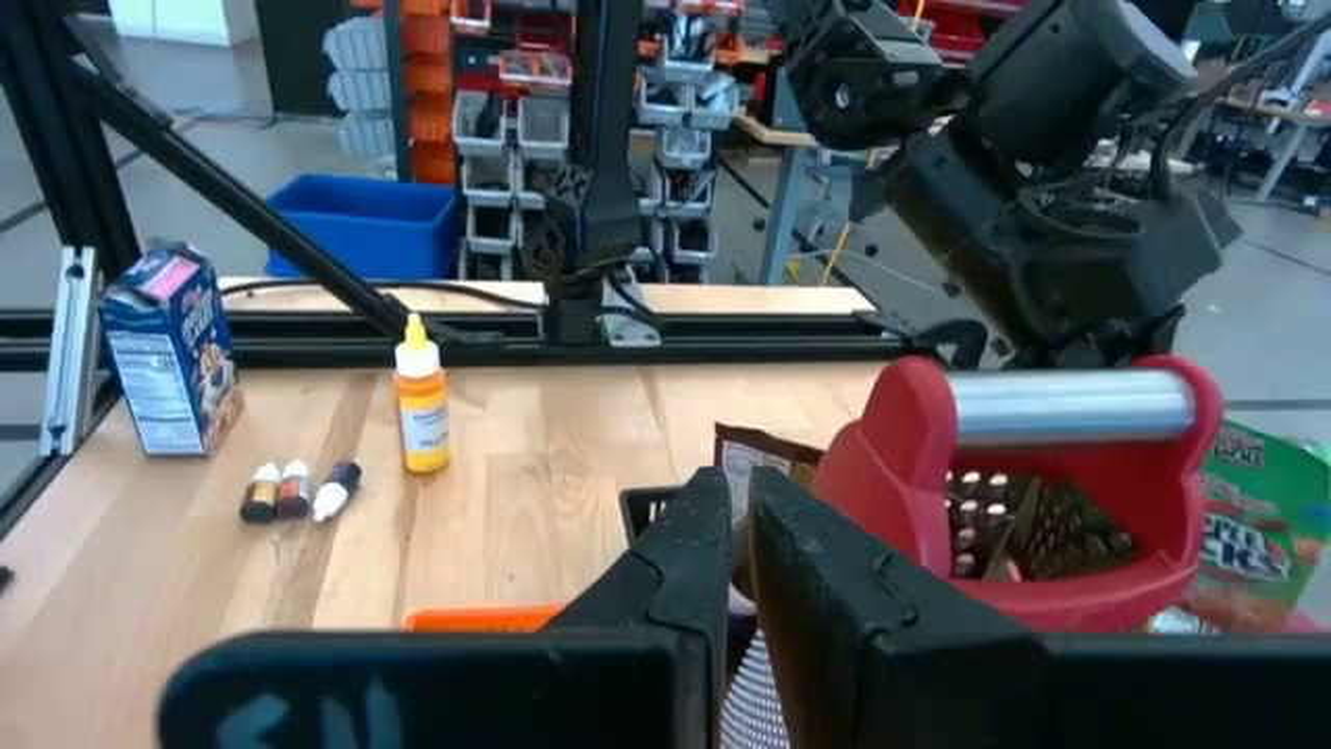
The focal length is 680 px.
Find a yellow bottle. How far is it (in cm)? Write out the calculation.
Pixel: (423, 396)
Edge pixels: (413, 313), (430, 470)
Size in pixels = sqrt((430 - 413)^2 + (470 - 313)^2) = 158 px
Actual size ≈ 11.4 cm
Distance = focal length * actual size / size in pixels = 680 * 11.4 / 158 = 49.1 cm
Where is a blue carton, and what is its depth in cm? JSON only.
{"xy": [165, 348], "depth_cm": 42.2}
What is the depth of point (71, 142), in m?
0.455
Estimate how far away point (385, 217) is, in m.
2.305
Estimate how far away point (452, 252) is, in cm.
233.8
